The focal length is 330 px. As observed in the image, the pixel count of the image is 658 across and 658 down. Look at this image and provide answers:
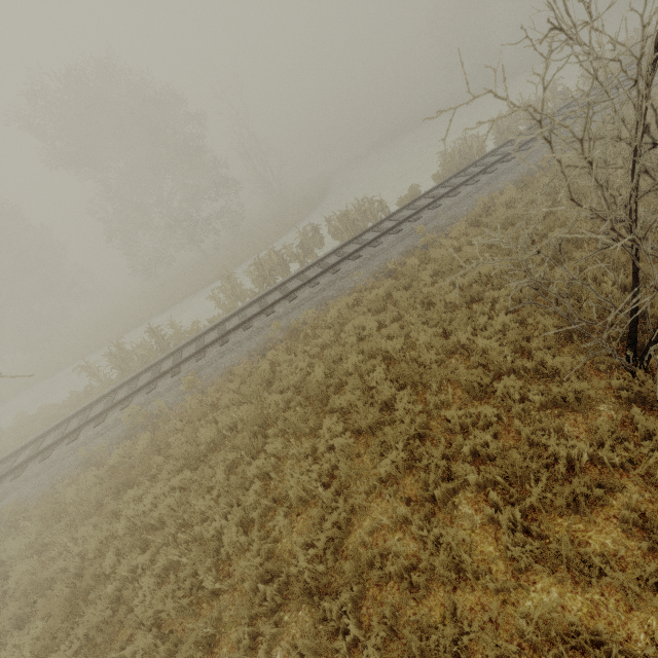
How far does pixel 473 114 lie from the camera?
35.0 metres

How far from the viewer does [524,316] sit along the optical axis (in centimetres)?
677

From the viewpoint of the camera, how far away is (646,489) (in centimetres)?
392

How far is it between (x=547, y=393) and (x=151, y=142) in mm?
29644

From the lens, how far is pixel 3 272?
2738 cm

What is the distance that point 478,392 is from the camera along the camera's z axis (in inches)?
229

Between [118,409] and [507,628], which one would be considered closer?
[507,628]

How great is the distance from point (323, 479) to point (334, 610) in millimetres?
1920

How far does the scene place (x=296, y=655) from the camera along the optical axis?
3932 mm

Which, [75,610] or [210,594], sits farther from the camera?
[75,610]

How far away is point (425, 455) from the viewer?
17.8 ft

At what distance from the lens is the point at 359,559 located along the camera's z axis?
15.1 ft

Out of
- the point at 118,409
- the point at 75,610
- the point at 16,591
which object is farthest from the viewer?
the point at 118,409

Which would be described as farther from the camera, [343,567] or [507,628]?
[343,567]

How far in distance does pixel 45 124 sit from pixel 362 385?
33.0 metres

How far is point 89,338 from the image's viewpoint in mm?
26703

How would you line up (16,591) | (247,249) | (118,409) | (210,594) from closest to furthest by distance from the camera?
(210,594), (16,591), (118,409), (247,249)

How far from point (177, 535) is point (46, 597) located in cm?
264

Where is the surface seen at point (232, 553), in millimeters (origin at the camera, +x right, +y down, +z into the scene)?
(-1681, 3929, 5754)

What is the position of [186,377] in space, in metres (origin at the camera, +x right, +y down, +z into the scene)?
(-4.55, 1.56, 10.52)
